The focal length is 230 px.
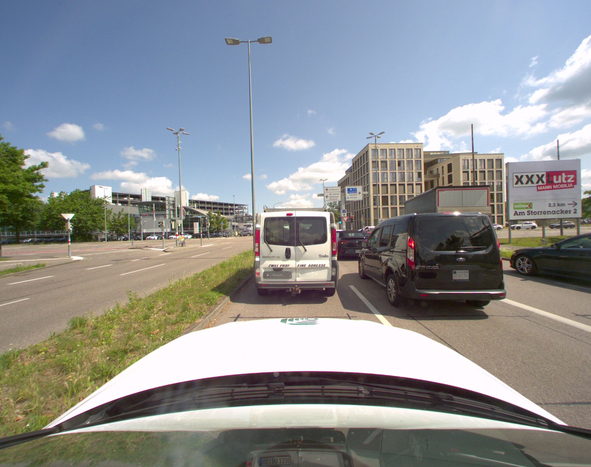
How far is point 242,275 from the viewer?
711 cm

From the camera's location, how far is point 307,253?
5011mm

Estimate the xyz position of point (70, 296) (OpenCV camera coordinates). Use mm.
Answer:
(-5766, 1579, 6010)

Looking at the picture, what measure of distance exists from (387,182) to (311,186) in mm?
49863

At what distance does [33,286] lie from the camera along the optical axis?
7.86m

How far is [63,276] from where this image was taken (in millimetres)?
9769

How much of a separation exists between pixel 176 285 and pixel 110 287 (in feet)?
8.51

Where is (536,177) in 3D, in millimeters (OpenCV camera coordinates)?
(17683, -4064, 16917)

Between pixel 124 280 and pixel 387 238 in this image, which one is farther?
pixel 124 280

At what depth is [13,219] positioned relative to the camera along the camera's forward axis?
51.7 metres

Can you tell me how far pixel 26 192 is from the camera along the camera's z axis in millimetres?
19919

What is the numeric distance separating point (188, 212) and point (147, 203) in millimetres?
12941

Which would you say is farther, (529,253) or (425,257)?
(529,253)

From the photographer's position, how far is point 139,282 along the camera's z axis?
7519 millimetres

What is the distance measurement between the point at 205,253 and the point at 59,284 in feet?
33.2

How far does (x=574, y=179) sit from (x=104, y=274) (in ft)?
97.2

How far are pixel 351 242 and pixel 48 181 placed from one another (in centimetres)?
3104

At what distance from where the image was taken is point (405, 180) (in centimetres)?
7020

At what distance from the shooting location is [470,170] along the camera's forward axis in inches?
2807

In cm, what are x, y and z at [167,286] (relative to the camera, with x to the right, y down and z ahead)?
(-323, 133, 589)

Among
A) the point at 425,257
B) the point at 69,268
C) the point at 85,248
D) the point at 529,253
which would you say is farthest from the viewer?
the point at 85,248

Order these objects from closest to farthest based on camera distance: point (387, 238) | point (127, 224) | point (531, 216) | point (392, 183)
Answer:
1. point (387, 238)
2. point (531, 216)
3. point (127, 224)
4. point (392, 183)

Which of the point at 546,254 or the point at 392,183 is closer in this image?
the point at 546,254
